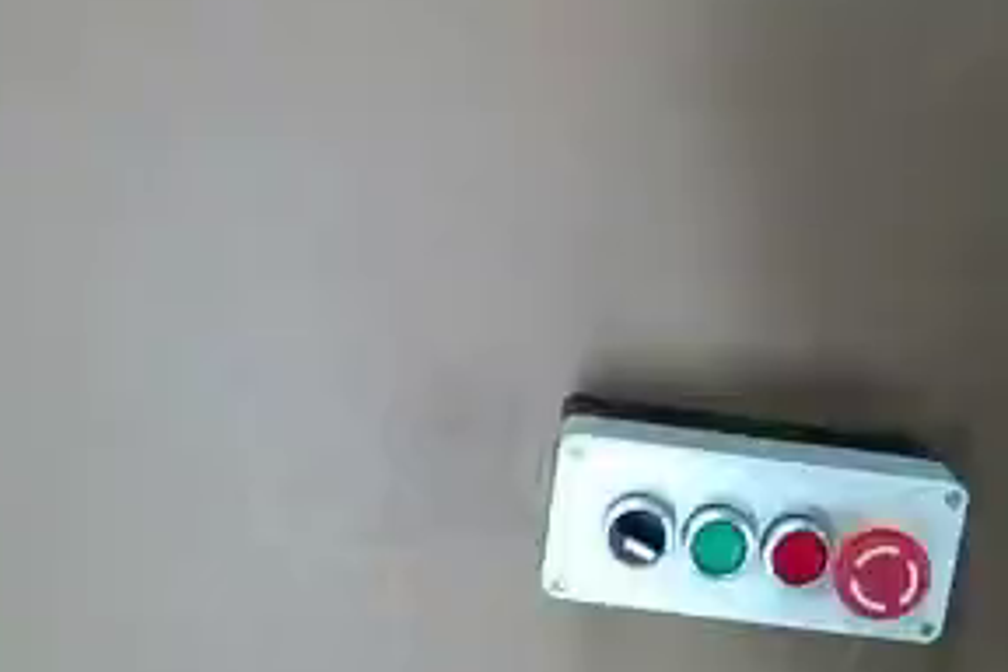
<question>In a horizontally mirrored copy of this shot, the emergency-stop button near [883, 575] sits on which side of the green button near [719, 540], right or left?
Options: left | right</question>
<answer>left</answer>
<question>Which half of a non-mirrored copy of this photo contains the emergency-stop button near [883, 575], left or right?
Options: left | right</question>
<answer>right</answer>
